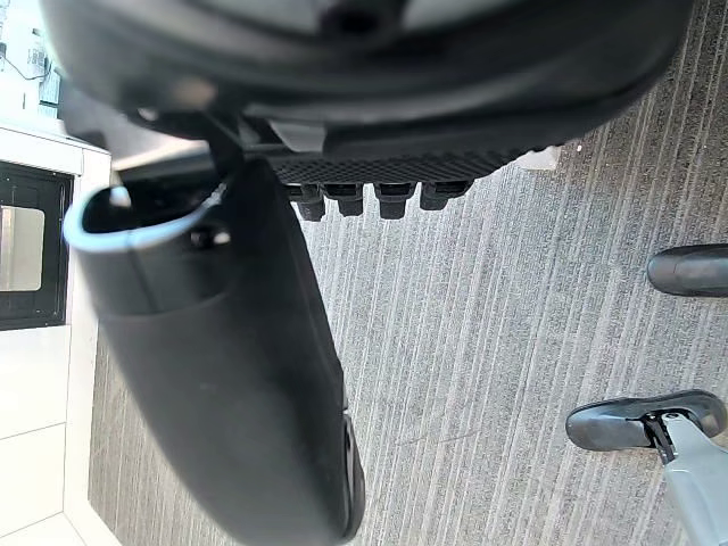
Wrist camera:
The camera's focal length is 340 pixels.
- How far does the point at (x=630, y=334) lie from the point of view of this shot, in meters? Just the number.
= 0.511
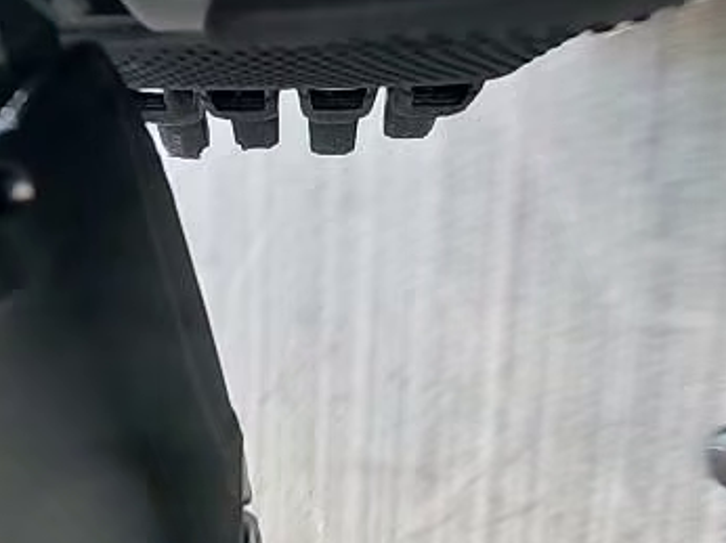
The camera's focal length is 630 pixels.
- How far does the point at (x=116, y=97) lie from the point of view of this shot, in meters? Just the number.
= 0.053
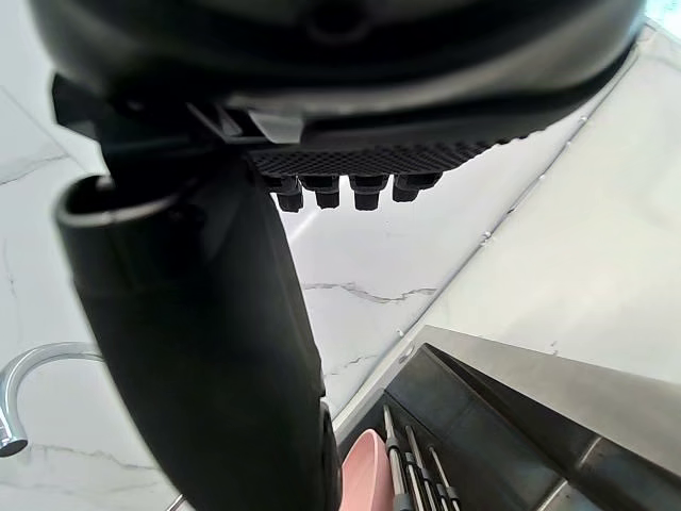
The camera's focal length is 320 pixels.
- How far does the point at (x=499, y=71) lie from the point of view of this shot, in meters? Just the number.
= 0.045
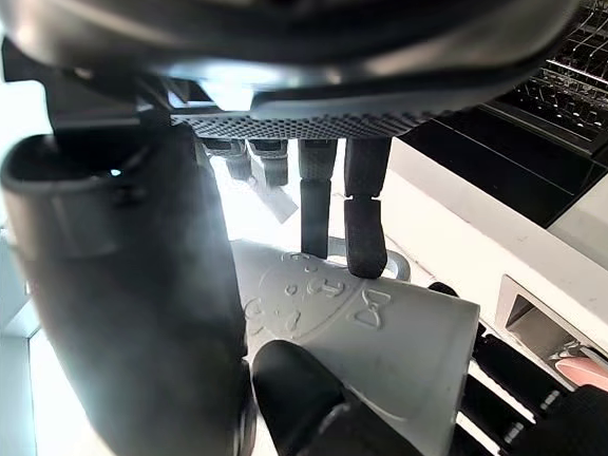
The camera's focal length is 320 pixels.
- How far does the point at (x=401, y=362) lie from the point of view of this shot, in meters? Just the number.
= 0.093
